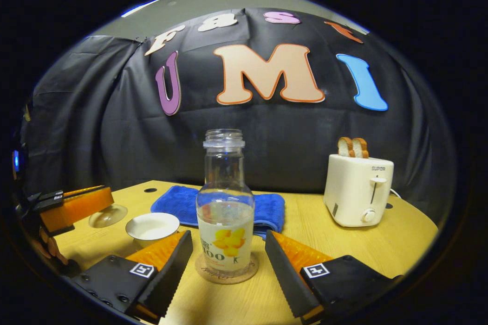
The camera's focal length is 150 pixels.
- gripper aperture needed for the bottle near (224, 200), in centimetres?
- Close to 6 centimetres.
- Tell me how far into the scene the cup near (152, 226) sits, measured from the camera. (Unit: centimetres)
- Approximately 20 centimetres.
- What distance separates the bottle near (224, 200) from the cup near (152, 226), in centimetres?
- roughly 16 centimetres
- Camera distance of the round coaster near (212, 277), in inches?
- Depth: 6 inches.
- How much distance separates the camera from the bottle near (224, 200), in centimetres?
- The bottle near (224, 200) sits about 13 centimetres away.
